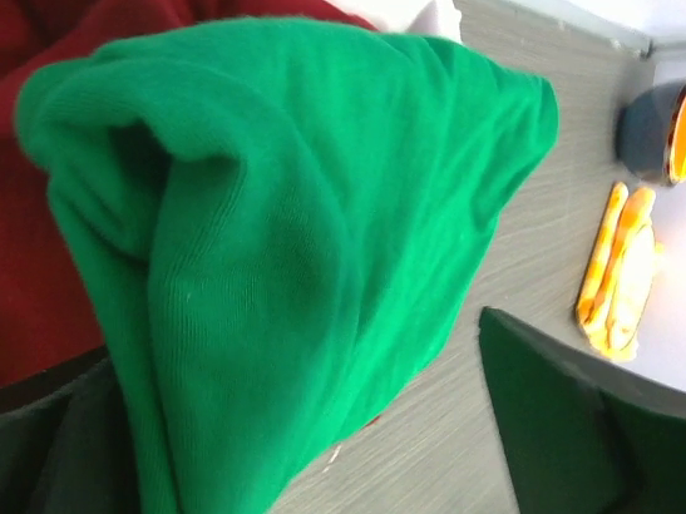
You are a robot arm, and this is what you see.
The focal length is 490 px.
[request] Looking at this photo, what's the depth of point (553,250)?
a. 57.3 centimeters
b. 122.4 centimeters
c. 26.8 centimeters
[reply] a
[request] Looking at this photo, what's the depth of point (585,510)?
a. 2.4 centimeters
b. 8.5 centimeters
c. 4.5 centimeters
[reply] b
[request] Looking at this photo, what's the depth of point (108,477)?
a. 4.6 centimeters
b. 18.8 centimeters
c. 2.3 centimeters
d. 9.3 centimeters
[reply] d
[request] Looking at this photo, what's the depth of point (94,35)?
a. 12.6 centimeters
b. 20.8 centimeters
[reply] a
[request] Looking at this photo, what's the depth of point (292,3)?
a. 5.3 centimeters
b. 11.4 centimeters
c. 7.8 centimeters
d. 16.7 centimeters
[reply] d
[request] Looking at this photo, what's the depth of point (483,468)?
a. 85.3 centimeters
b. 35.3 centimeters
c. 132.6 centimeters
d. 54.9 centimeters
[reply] d
